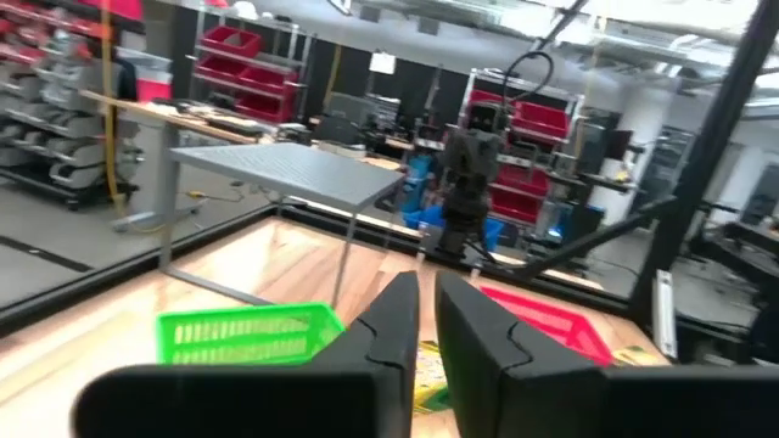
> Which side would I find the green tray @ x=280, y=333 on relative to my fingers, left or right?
Left.
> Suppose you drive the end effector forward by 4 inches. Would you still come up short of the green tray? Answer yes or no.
Yes.
